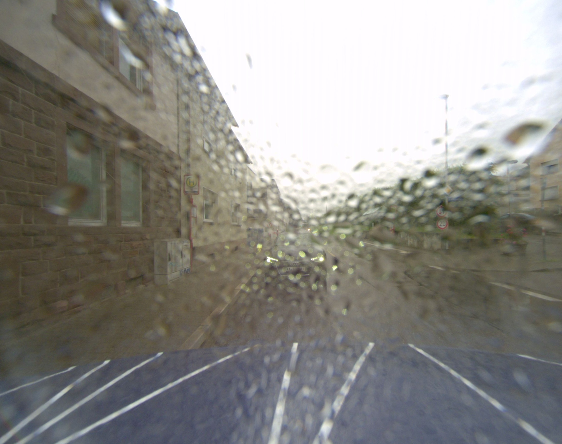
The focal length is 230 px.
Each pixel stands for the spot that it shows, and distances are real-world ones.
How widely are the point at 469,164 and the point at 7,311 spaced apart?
18.9 metres

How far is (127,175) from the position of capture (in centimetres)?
549

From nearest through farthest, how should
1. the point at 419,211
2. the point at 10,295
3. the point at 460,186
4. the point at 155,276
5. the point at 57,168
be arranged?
1. the point at 10,295
2. the point at 57,168
3. the point at 155,276
4. the point at 460,186
5. the point at 419,211

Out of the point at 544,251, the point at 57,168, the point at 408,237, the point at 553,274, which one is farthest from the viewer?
the point at 408,237

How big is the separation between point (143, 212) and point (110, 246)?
4.58ft

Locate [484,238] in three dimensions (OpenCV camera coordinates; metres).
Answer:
(10.85, 0.87, 11.22)

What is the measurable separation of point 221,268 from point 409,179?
1745cm

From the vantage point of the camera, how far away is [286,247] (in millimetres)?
8439

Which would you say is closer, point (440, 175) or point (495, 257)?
point (495, 257)

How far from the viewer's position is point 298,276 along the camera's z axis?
5772 millimetres

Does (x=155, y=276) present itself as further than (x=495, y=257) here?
No

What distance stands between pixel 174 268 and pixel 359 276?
18.1ft

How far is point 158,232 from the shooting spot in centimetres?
621

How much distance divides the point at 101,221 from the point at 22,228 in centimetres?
143

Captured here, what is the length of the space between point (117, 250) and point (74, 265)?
0.90 m

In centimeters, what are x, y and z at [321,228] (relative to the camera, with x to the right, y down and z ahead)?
(1187, 185, 6477)

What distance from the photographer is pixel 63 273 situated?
12.0 feet

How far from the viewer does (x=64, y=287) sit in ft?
12.0

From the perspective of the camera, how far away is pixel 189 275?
7.02m

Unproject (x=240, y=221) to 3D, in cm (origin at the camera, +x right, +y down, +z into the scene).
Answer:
(-267, -3, 1531)

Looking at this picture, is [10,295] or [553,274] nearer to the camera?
[10,295]

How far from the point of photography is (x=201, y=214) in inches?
354

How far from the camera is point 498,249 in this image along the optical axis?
10.3 m
